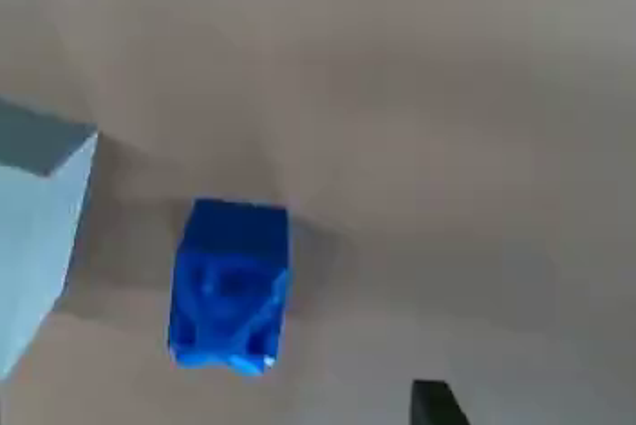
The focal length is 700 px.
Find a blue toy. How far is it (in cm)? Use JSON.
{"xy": [232, 283], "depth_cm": 27.5}
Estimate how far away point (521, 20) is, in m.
0.311
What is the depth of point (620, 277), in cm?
34.2
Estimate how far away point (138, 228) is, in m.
0.345
